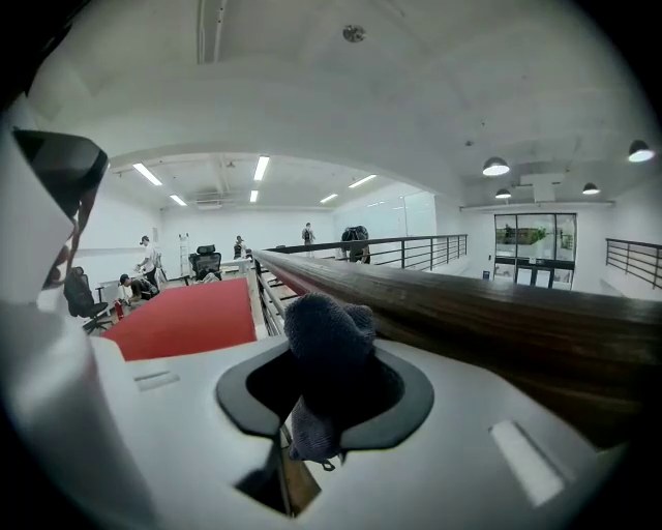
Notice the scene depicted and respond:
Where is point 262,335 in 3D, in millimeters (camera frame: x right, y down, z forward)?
(-663, 741, 1378)

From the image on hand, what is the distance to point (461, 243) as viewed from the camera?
4.499 metres

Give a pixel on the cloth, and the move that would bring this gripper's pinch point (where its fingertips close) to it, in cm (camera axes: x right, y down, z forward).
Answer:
[326, 353], offset (0.4, 1.4, -0.4)

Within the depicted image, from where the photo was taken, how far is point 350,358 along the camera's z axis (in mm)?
102

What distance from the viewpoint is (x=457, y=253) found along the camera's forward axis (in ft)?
13.929

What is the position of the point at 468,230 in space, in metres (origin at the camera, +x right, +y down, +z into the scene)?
(5.126, -1.119, 4.633)

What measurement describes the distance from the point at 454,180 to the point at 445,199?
674mm

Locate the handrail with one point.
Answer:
[497, 321]

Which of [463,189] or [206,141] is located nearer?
[206,141]

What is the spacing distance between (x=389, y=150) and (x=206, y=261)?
344.2 centimetres

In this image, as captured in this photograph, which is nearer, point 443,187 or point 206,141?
point 206,141

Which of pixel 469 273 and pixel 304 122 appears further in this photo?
pixel 469 273

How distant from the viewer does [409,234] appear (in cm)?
416.9

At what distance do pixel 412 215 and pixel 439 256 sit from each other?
1.334 m

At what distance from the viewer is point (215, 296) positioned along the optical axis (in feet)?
2.837

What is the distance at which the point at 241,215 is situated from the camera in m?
5.751

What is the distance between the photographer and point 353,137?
1688 millimetres

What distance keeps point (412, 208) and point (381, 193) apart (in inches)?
50.46

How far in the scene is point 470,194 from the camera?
4249mm
